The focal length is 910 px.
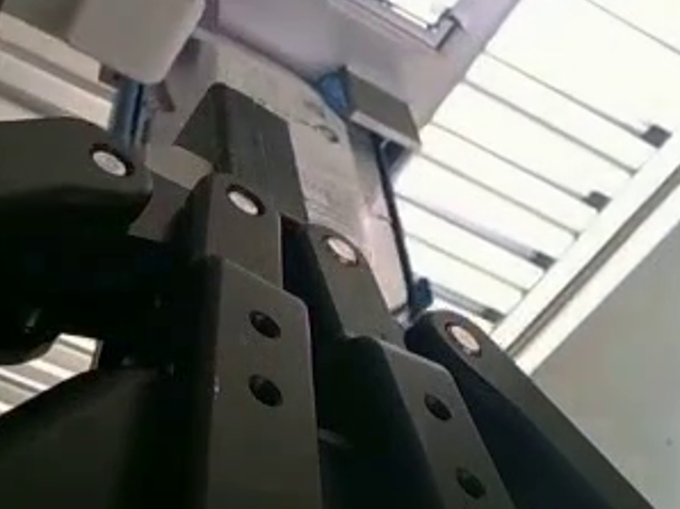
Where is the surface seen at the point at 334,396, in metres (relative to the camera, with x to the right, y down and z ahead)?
(-0.001, 0.015, 0.101)

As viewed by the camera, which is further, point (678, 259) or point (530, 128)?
point (678, 259)

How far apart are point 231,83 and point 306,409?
0.840 feet

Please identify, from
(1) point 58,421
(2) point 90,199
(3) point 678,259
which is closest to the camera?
(1) point 58,421

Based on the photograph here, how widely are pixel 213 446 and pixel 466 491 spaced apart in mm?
27

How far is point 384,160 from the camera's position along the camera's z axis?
1.176 feet

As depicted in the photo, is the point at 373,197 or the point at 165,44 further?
the point at 373,197

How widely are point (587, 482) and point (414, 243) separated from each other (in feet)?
1.13

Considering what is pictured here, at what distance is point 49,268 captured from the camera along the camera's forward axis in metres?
0.10

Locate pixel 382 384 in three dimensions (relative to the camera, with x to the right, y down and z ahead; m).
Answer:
(0.004, 0.013, 0.096)

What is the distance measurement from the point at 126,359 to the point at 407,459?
3.8 centimetres

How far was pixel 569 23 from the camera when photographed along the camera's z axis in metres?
0.38

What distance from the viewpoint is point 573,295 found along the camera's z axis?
0.47 metres

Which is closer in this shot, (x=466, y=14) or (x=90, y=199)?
(x=90, y=199)

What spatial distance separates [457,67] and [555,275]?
0.440 ft

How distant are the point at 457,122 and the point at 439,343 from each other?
303mm

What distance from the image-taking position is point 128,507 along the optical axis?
73 mm

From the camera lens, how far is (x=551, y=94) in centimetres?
40.4

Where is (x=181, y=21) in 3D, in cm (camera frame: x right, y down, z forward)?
(-3.9, -5.7, 21.5)

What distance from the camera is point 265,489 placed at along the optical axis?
0.07 meters

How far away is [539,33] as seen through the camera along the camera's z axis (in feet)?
1.26

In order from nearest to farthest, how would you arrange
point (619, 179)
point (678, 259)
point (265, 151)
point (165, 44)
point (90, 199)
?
point (90, 199) → point (265, 151) → point (165, 44) → point (619, 179) → point (678, 259)

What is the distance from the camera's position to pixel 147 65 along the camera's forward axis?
22.0 cm
